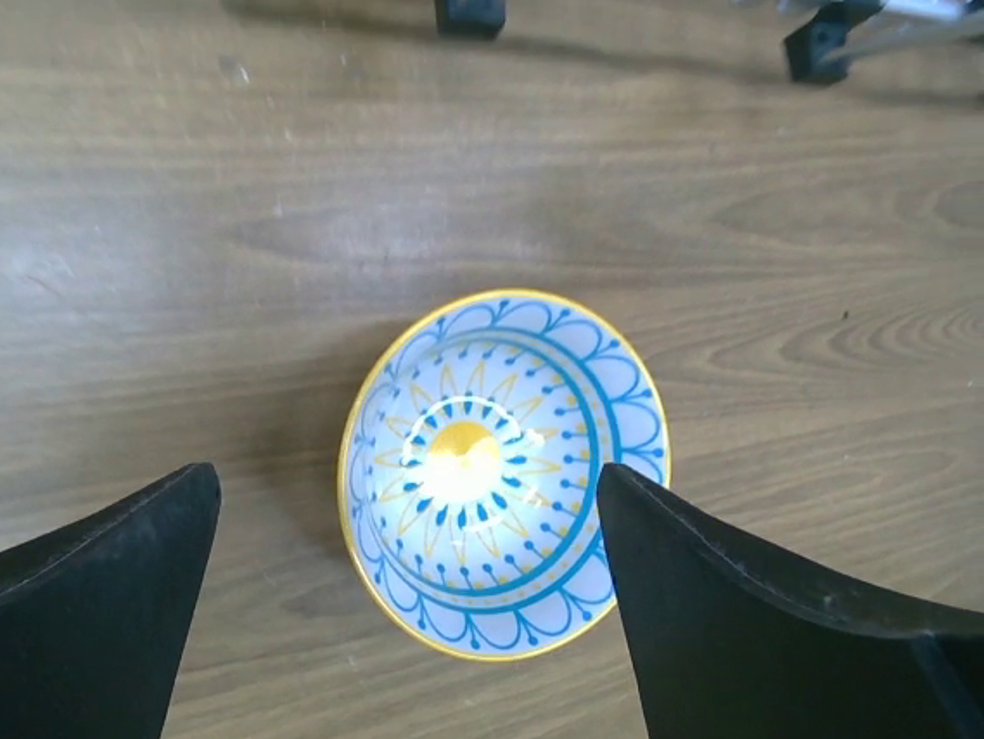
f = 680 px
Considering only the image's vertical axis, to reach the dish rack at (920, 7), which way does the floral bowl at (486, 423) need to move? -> Up.
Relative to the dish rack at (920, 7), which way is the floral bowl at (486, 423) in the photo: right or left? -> Left.
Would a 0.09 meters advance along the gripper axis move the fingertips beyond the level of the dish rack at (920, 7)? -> No.
